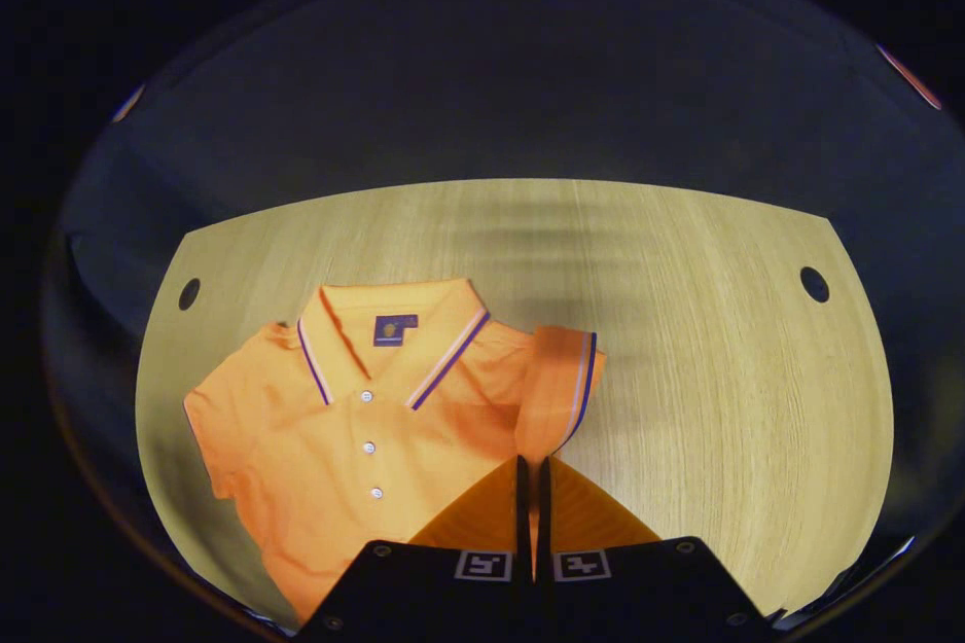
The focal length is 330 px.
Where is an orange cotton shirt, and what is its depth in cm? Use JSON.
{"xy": [353, 416], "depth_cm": 23.9}
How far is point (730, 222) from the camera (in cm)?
34.4
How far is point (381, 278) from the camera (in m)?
0.306
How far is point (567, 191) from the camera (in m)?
0.354
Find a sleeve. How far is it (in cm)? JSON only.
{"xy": [563, 372], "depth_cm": 15.8}
